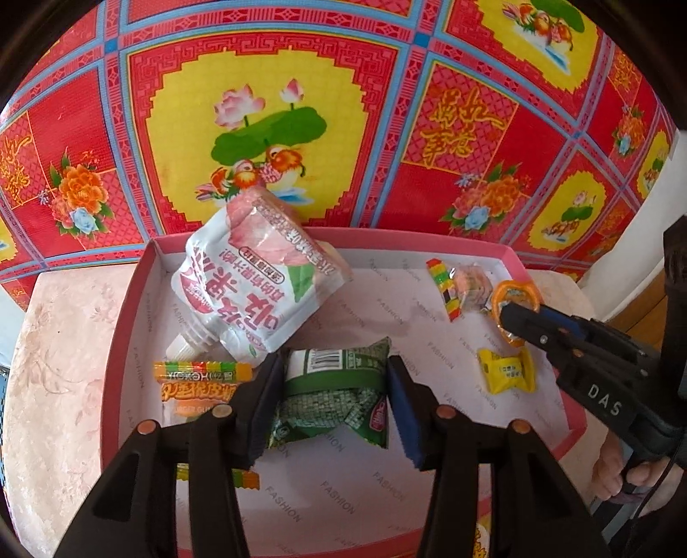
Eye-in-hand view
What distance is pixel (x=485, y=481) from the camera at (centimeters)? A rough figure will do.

About 11 cm

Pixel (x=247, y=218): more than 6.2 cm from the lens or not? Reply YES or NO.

YES

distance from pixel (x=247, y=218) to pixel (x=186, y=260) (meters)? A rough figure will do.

About 0.04 m

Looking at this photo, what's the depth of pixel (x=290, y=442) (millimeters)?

About 112 mm

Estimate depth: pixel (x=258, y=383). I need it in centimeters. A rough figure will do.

About 9 cm

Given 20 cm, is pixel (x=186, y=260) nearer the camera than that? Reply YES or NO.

YES

